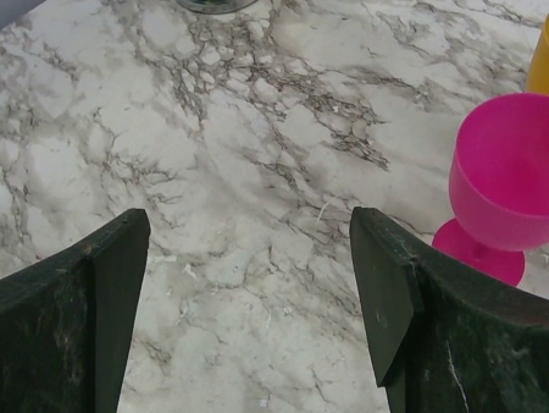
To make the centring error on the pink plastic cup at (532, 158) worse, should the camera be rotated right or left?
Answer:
left
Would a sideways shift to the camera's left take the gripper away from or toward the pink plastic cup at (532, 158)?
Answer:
away from
